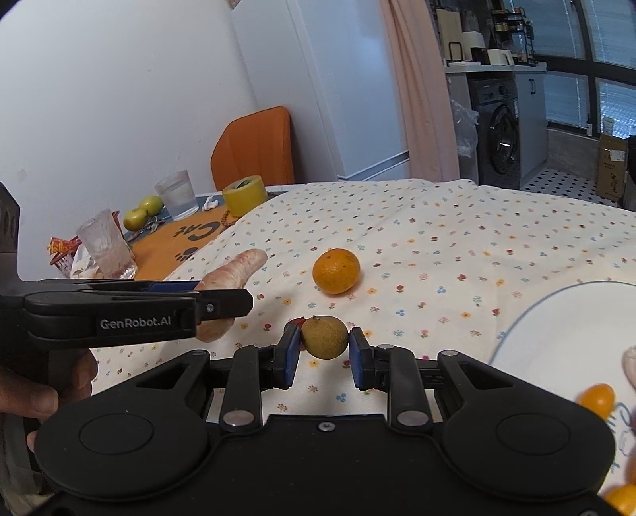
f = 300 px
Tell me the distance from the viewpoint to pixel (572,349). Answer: roughly 5.5 inches
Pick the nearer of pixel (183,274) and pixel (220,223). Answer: pixel (183,274)
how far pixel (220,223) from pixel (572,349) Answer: roughly 21.6 inches
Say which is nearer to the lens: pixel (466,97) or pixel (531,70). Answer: pixel (466,97)
